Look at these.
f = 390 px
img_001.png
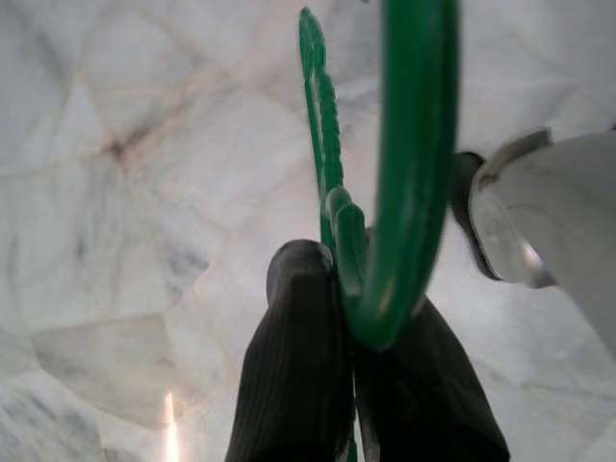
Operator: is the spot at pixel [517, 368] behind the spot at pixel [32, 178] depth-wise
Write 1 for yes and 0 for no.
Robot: 0
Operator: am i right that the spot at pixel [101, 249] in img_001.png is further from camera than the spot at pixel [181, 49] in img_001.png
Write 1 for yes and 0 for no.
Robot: 1
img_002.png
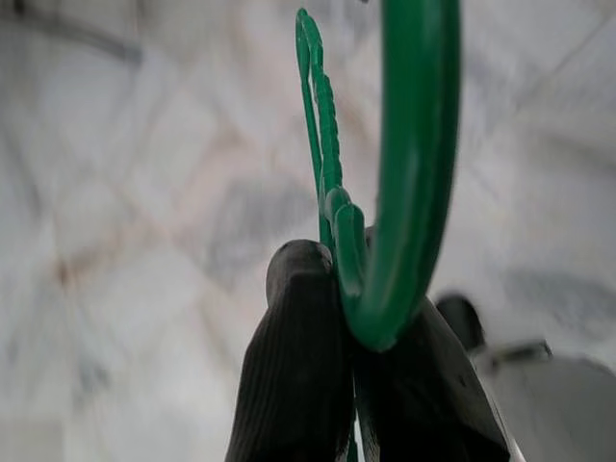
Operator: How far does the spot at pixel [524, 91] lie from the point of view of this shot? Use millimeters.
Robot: I'd estimate 635 millimetres.
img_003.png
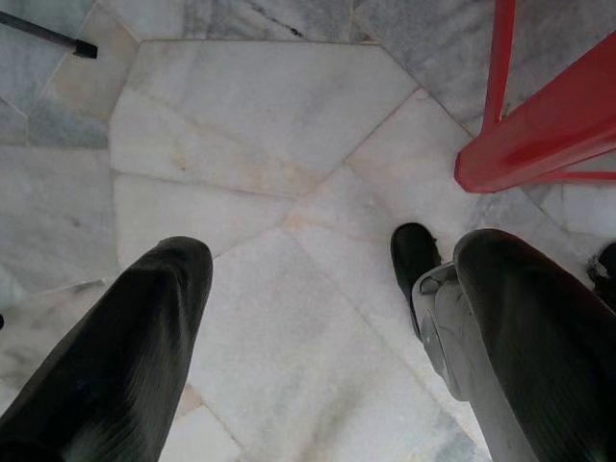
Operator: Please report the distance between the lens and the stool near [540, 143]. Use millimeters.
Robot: Close to 376 millimetres.
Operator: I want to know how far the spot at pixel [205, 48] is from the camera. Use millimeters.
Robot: Maybe 666 millimetres.
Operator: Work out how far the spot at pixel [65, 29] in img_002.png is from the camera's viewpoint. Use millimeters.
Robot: It's roughly 906 millimetres from the lens.
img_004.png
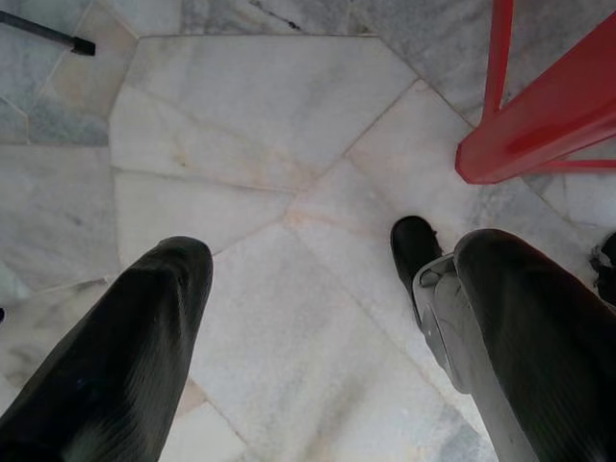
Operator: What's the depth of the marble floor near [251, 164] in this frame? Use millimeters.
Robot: Roughly 663 millimetres.
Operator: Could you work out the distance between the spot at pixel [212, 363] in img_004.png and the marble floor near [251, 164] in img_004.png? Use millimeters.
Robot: 355 millimetres or so.
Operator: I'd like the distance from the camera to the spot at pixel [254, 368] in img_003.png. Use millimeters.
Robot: 675 millimetres, roughly.
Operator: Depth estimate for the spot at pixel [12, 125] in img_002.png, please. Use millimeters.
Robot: Roughly 920 millimetres from the viewpoint.
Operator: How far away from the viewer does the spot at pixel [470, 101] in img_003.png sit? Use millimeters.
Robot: Roughly 607 millimetres.
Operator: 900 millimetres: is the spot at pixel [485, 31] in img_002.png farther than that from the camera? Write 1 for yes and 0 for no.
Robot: 0
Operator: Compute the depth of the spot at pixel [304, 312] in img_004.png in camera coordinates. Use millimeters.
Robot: Somewhere near 659 millimetres.
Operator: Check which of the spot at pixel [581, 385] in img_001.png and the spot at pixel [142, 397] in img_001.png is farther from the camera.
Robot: Farther: the spot at pixel [142, 397] in img_001.png
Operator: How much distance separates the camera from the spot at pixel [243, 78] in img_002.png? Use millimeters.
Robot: Estimated at 798 millimetres.
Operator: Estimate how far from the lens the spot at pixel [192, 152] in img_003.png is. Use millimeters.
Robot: The depth is 679 millimetres.
